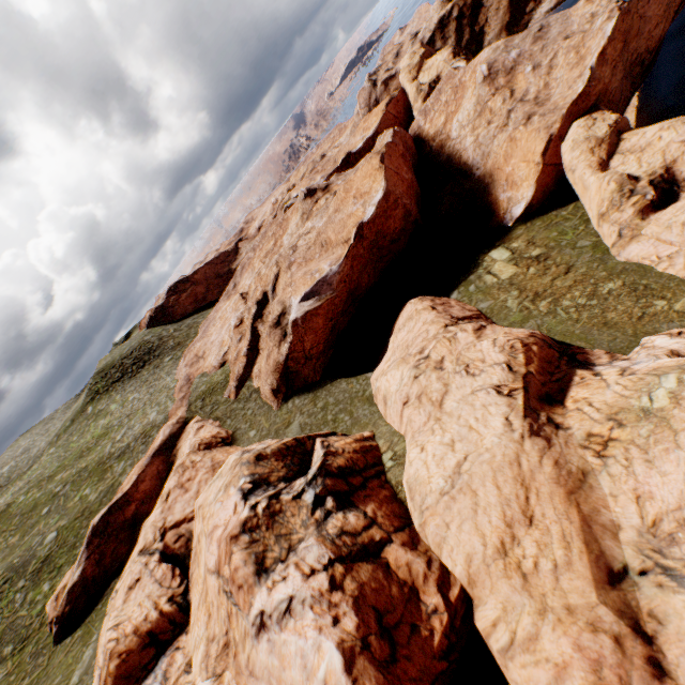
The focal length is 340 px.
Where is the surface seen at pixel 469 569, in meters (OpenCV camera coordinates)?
(4.87, 8.74, 13.16)

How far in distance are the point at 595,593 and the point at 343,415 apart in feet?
56.1

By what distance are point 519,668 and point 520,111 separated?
41.0m

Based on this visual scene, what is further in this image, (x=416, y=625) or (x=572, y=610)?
(x=416, y=625)

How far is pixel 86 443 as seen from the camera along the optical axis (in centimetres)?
4609

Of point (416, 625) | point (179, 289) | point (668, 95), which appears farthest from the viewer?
point (179, 289)

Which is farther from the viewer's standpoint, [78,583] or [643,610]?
[78,583]

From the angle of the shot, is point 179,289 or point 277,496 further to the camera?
point 179,289

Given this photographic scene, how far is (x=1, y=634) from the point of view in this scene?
2683 cm

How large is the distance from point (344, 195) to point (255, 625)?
123 ft

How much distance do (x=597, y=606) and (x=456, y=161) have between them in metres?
42.0

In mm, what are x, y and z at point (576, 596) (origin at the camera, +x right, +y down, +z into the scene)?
(7511, 8164, 11000)

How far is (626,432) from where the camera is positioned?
42.6 feet

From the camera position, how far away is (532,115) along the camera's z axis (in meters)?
31.3

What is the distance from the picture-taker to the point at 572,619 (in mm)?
10867

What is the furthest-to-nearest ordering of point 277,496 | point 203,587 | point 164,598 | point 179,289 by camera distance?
point 179,289 > point 164,598 > point 203,587 > point 277,496

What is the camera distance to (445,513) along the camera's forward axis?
14.7 m

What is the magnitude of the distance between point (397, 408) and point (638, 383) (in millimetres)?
11536

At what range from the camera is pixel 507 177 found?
3178cm

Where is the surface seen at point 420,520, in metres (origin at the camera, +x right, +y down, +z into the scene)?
(3.45, 7.92, 15.23)

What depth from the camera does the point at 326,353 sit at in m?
31.5

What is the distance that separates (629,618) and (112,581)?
31.8 m

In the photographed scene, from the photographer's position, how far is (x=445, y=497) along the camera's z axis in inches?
590
